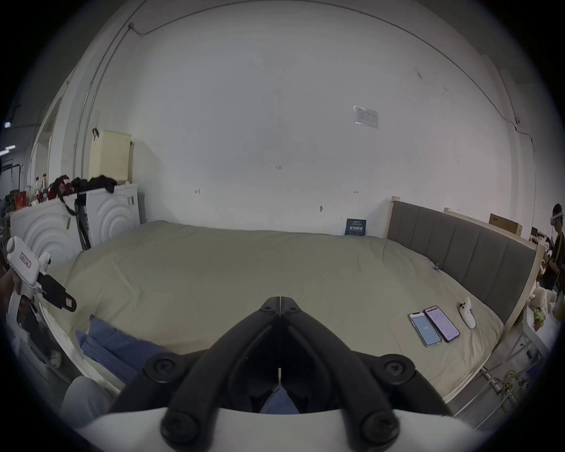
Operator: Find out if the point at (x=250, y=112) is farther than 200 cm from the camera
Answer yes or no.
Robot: no
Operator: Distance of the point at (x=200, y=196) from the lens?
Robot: 120.8 cm
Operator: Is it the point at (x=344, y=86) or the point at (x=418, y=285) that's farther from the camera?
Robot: the point at (x=344, y=86)
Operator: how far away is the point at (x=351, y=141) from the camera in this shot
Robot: 109.9 cm
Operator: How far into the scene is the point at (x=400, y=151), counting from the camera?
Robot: 109.5 cm
